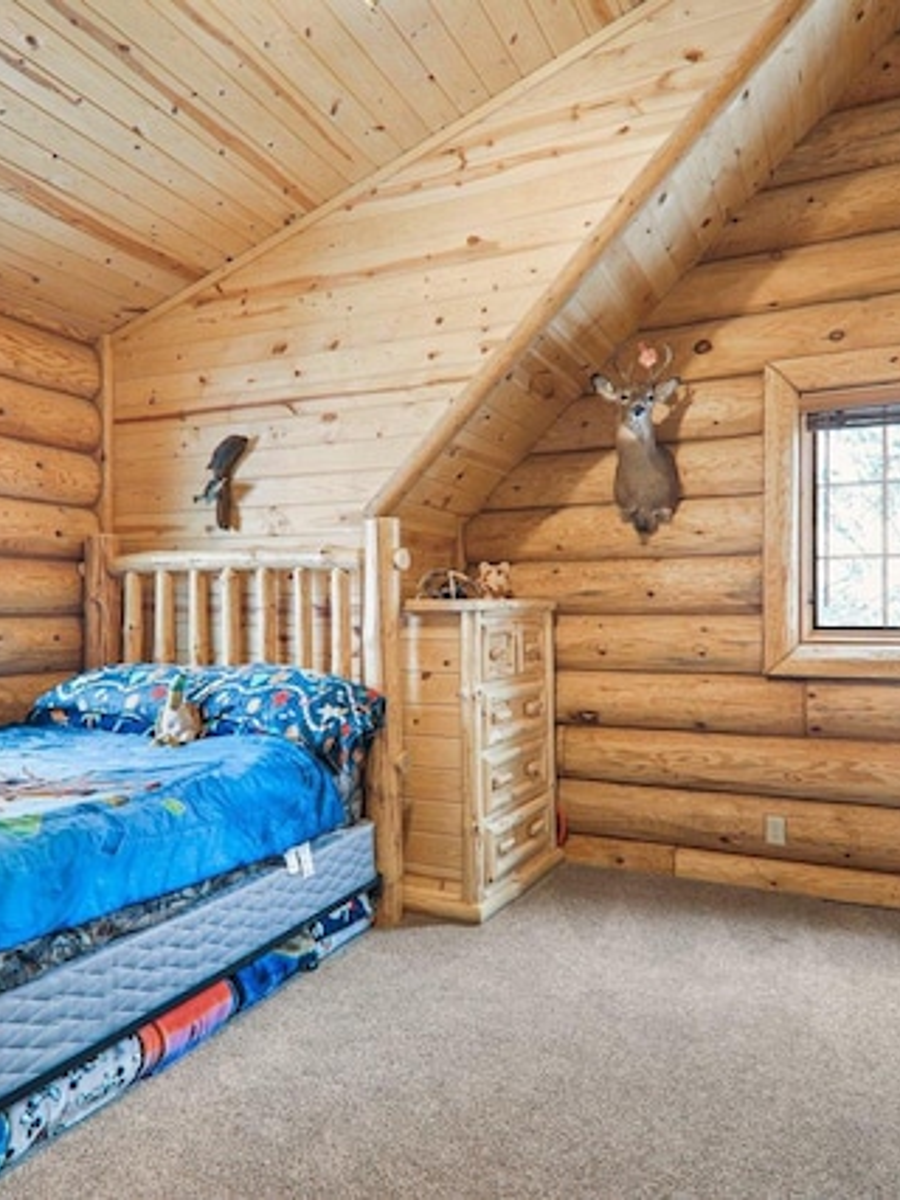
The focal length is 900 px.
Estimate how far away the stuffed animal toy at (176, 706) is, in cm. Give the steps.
Opposite edges: (184, 676), (159, 744)
True size ≈ 23.7 cm
Size in pixels = √((184 − 159)² + (744 − 676)²) = 72 px
Depth = focal length × true size ÷ size in pixels = 900 × 23.7 ÷ 72 = 296.2 cm
